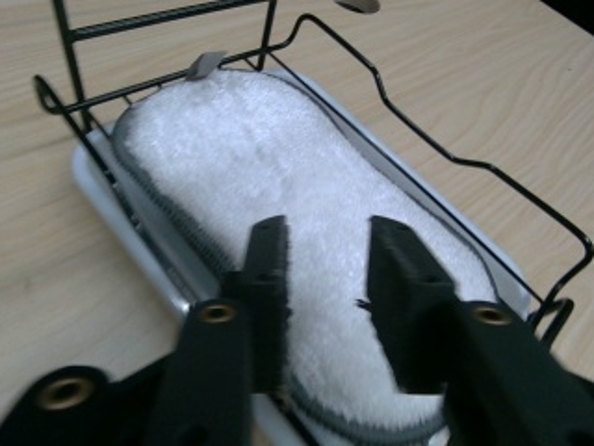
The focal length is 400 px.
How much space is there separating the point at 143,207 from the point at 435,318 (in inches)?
4.74

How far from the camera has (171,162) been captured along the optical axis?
146 millimetres

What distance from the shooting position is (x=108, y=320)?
0.158m

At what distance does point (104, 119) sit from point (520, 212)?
0.251 metres

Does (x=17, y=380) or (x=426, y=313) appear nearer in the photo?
(x=426, y=313)

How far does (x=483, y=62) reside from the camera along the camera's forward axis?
35.2 cm

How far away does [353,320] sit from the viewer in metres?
0.114

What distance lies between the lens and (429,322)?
0.076m

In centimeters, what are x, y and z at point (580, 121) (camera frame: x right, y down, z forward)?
(23.7, -8.5, 33.7)

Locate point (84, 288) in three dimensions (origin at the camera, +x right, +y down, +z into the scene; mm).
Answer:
(-87, 27, 163)

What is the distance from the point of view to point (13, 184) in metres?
0.180

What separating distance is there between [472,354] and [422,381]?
22 mm

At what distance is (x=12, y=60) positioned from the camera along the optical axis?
0.221 m

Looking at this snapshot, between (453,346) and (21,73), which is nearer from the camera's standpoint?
(453,346)

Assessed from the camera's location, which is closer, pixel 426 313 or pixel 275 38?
pixel 426 313

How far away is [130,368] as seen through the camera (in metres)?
0.151

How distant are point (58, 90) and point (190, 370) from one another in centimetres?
21.9
